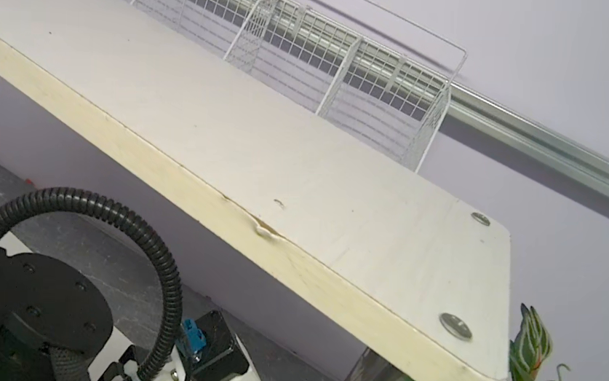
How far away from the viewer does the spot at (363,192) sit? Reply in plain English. In camera coordinates, the spot at (363,192) has a depth of 27.3 cm.
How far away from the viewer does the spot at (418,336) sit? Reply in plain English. In camera coordinates, the spot at (418,336) has a depth of 16.9 cm.
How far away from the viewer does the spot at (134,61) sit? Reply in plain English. In camera coordinates, the spot at (134,61) has a depth of 28.2 cm.
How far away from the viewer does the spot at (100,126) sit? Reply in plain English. In camera coordinates, the spot at (100,126) has a depth of 19.8 cm.
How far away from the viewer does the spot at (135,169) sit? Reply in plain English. In camera coordinates, the spot at (135,169) has a depth of 19.4 cm.
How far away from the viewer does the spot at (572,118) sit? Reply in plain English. In camera coordinates, the spot at (572,118) has a depth of 57.6 cm.
